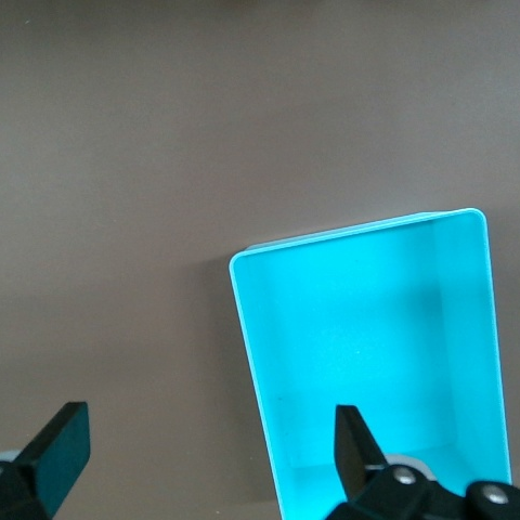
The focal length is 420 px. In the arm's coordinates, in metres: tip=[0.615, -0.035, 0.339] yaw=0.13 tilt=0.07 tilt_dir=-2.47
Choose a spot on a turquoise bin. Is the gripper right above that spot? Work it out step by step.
Turquoise bin: pixel (372, 316)
Spot straight below the gripper: (245, 274)
Error right in the image ~ 0.149 m
Error up in the image ~ -0.061 m
Image right, in the arm's axes = (cos(yaw), sin(yaw)) = (cos(0.13), sin(0.13)) = (0.992, 0.130)
Image up, in the arm's axes = (-sin(yaw), cos(yaw)) = (-0.130, 0.992)
Move = error right * image right + error up * image up = 0.149 * (0.992, 0.130) + (-0.061) * (-0.130, 0.992) = (0.156, -0.041) m
Target = tip + move = (0.615, -0.035) + (0.156, -0.041) = (0.771, -0.076) m
Length of the move = sqrt(0.156**2 + (-0.041)**2) = 0.161 m
Lined up (within 0.02 m)? 0.161 >= 0.02, so no
